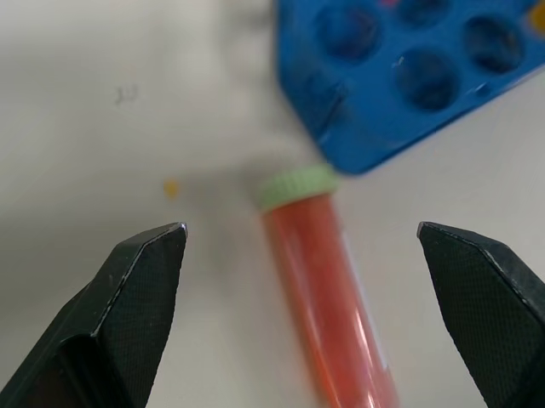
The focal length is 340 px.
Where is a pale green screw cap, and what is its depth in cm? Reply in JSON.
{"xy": [309, 182], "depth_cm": 14.2}
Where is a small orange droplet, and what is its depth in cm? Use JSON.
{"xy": [171, 186], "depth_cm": 15.3}
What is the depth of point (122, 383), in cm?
6.1
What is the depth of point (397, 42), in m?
0.139
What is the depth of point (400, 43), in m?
0.139
